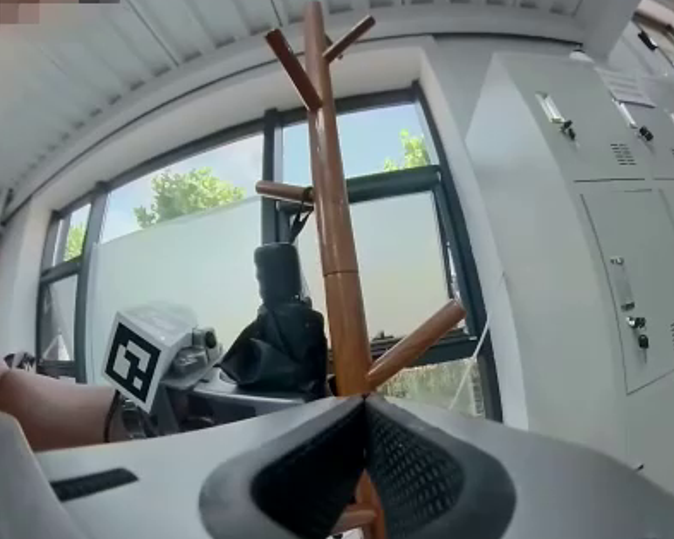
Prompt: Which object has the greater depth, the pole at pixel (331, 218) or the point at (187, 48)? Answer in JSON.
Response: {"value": "point at (187, 48)"}

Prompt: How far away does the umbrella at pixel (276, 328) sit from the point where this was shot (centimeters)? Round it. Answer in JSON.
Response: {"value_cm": 21}

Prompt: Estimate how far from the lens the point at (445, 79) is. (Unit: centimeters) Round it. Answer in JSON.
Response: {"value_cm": 101}

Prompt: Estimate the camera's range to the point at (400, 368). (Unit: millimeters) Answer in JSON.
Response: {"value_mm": 190}

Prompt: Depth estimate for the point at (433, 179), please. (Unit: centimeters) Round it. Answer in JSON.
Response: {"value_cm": 119}

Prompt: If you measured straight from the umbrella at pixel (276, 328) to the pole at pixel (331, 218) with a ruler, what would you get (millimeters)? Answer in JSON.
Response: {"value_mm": 106}

